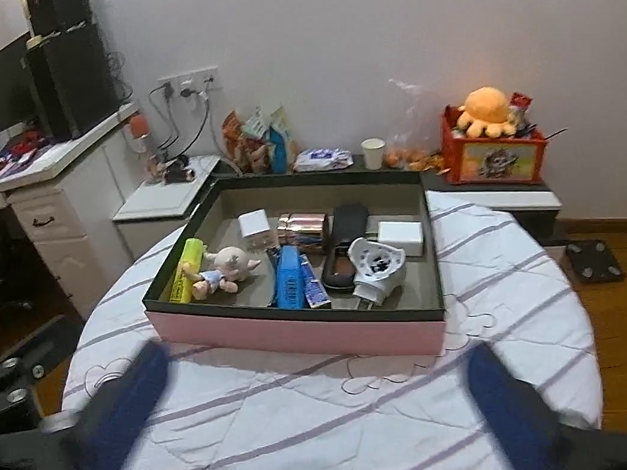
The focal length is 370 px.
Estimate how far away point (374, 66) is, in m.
1.110
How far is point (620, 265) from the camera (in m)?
1.199
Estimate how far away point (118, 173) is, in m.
1.179
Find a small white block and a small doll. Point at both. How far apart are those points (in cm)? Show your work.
Small white block: pixel (403, 235), depth: about 40.4 cm
Small doll: pixel (230, 265), depth: about 38.4 cm
Offset in the image plane: about 19.0 cm
Depth offset = 40.4 - 38.4 = 2.0 cm
Straight-line distance = sqrt(offset in the image plane^2 + depth offset^2) = sqrt(19.0^2 + 2.0^2) = 19.1 cm
